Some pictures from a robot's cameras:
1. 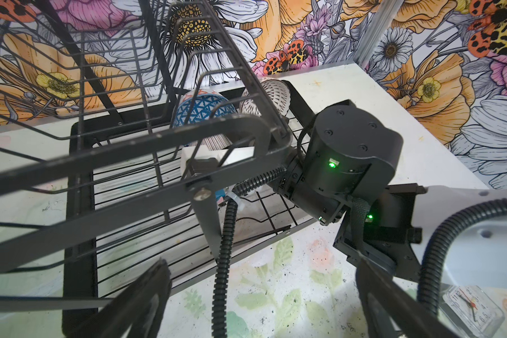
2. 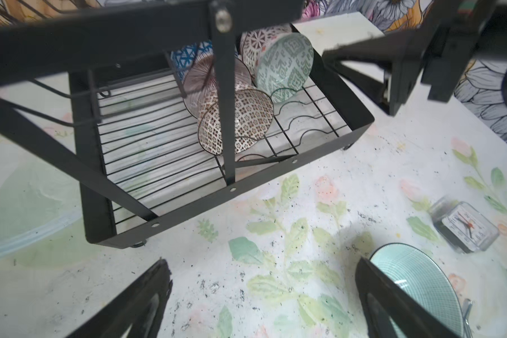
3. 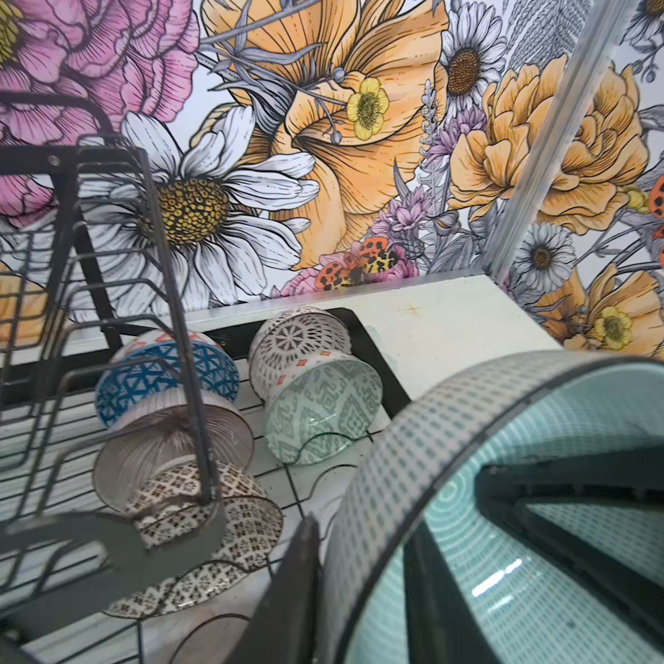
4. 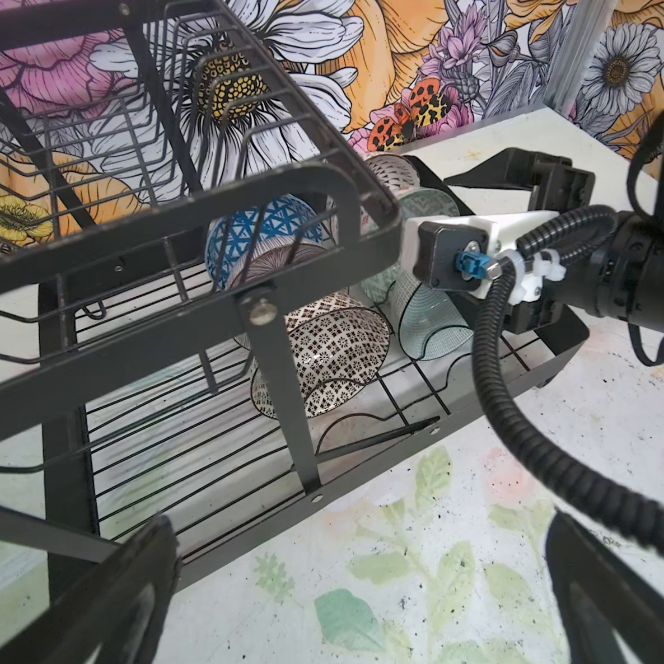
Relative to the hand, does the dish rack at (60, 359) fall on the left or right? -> left
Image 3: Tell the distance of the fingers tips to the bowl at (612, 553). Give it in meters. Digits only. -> 0.086
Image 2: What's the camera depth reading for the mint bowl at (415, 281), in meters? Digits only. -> 0.251
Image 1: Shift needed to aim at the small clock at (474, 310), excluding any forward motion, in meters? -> right: 0.309 / down: 0.216
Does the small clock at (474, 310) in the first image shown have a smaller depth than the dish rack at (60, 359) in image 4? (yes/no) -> No.
